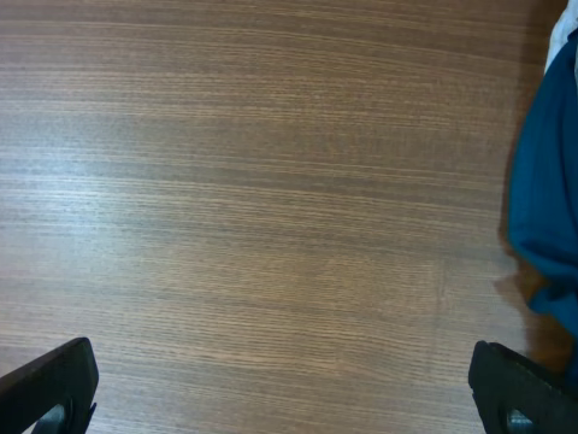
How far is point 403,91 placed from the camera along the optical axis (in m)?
0.32

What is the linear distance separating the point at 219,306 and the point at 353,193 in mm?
146

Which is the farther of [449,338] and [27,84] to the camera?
[27,84]

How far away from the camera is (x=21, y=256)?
34.1cm

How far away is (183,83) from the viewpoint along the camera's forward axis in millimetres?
331

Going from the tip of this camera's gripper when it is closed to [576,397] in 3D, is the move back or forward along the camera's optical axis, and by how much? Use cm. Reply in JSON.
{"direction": "back", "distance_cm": 3.0}

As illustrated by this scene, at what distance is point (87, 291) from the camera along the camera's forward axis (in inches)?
13.24

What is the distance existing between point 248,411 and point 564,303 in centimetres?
25.5

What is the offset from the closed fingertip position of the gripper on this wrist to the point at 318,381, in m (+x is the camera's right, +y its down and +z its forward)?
(0.024, 0.101, 0.227)

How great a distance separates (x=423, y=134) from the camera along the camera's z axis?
31.7 centimetres

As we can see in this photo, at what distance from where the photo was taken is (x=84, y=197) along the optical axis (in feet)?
1.10

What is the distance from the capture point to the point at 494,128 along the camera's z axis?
12.31 inches

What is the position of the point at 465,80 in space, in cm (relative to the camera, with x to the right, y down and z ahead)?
(14.3, -11.1, 31.4)

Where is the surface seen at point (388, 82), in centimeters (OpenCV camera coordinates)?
(8.2, -11.0, 31.9)

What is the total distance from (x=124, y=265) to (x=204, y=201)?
88 millimetres

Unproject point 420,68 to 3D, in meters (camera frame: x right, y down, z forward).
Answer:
(0.108, -0.122, 0.317)

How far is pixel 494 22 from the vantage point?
31.3 centimetres

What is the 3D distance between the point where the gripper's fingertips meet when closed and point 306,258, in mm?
229

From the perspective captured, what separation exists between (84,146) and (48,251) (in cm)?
9.7

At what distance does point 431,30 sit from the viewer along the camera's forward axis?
0.32 m

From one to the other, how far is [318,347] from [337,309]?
36 mm

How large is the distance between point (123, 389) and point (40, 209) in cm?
17.2

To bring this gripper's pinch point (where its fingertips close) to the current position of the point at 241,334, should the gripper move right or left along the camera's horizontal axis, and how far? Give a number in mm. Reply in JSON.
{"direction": "left", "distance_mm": 40}
